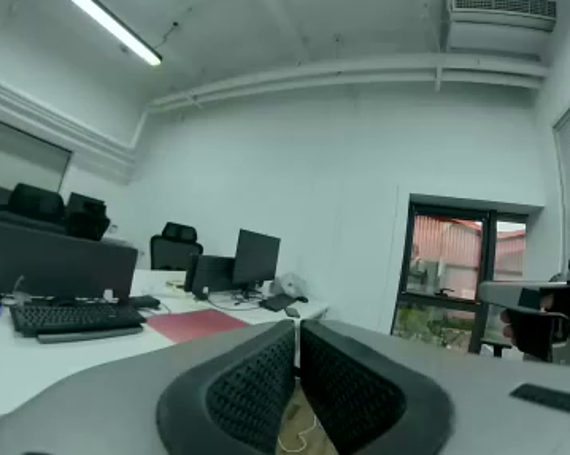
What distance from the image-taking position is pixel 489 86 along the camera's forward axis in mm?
1624

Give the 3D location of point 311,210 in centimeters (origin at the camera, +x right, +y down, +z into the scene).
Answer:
(25.5, -16.4, 224.2)

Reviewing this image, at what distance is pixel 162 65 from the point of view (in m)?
2.778

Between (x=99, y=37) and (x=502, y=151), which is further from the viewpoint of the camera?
(x=99, y=37)

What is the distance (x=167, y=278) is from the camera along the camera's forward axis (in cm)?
163.0

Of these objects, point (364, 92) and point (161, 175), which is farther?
point (161, 175)

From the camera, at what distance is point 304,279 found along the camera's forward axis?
7.071 ft

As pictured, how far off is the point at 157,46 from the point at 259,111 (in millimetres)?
1622

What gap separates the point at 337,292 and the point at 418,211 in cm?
106.5

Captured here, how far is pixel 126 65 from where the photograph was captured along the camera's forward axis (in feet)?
9.047

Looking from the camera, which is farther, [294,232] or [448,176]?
[294,232]

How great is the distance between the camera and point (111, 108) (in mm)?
2956

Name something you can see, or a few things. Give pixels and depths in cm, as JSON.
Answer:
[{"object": "thin red strip", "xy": [202, 324], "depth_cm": 99.3}]

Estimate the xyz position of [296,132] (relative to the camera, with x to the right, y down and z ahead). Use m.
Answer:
(0.117, -1.038, 2.467)

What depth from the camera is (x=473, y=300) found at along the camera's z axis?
5.705ft

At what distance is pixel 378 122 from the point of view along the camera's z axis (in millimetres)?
2084

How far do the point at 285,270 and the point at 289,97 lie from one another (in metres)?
1.987

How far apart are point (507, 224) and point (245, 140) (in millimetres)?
2903
